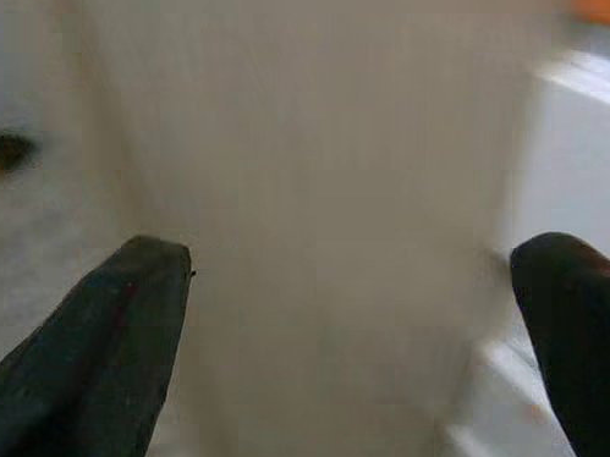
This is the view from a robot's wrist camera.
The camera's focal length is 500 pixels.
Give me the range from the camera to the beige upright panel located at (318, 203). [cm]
25.2 cm

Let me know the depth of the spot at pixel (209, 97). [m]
0.188 m

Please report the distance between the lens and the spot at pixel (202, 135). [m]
0.194 m

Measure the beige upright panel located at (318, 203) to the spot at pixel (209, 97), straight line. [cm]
8.6 cm

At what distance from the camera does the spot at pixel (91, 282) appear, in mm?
73 mm

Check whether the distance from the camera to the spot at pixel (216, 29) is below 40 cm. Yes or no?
yes

